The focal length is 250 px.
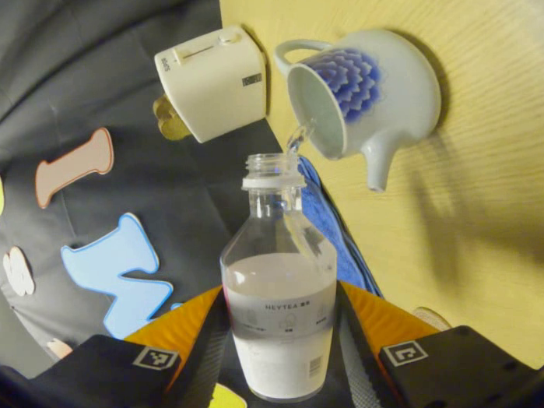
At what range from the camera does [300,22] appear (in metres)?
0.189

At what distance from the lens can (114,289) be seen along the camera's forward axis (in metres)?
0.542

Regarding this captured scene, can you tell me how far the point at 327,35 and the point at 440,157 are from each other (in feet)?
0.504

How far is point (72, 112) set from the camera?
54.7 centimetres

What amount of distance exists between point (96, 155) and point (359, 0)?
71.9cm

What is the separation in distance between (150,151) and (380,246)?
0.575 metres

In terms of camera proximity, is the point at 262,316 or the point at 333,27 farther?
the point at 333,27

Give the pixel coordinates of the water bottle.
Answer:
(279, 300)

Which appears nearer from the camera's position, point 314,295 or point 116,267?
point 314,295

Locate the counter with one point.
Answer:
[514,129]

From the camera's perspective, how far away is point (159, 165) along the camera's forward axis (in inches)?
22.60

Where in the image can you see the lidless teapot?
(365,100)

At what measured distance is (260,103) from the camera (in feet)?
1.498

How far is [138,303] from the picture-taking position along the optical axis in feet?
1.780

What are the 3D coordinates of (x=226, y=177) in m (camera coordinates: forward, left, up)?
(0.583, 0.108, 0.070)

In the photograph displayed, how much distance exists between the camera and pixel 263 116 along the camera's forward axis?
51.9 cm

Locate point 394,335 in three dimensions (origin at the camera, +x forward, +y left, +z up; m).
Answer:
(0.081, -0.050, -0.064)

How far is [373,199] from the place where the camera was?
0.276 m

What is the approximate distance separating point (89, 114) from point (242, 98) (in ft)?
1.777
